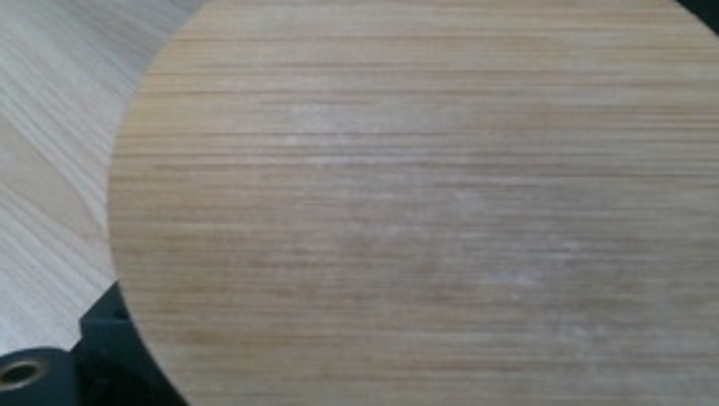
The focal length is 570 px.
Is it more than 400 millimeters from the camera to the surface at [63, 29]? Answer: No
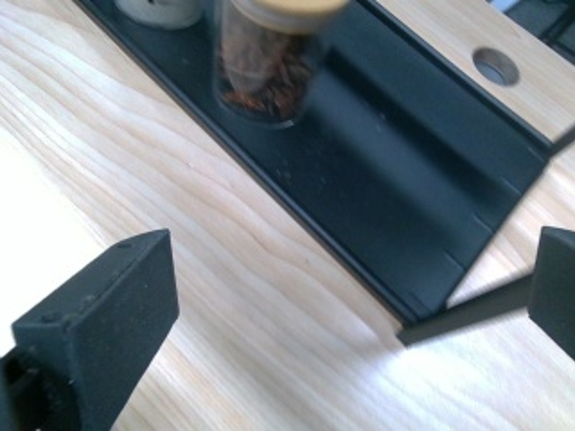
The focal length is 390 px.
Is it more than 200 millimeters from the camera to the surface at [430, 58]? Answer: Yes
